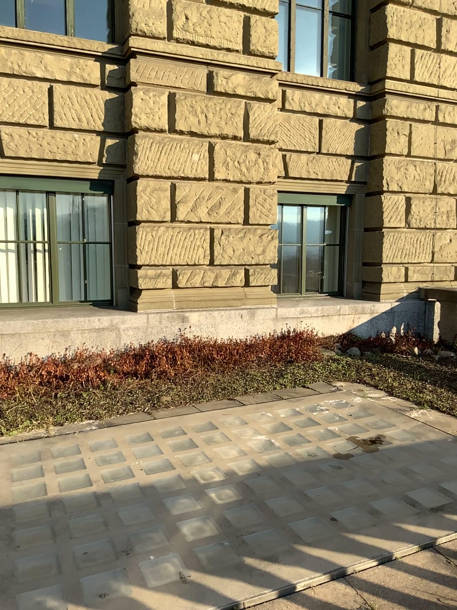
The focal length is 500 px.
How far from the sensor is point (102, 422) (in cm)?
396

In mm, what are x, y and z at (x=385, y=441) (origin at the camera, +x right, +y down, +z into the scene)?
(1088, 980, 3475)

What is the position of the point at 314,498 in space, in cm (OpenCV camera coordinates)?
(46, 107, 270)

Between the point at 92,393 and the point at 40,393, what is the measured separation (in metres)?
0.45

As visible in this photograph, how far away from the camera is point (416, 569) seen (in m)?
2.15

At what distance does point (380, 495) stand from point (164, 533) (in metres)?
1.18

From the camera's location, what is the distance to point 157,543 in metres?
2.31

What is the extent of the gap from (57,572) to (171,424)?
1789 mm

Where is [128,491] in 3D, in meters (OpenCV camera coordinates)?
(-0.55, 1.07, 2.82)

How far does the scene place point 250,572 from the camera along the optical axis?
2111 millimetres

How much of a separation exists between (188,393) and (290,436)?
4.56 feet

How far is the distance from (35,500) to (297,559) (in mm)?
1456

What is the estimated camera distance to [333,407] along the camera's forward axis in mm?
4180

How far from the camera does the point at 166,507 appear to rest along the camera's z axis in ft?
8.62

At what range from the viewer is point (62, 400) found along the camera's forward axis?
14.3 ft

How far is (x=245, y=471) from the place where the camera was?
3.01 meters

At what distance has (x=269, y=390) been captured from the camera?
4727 mm
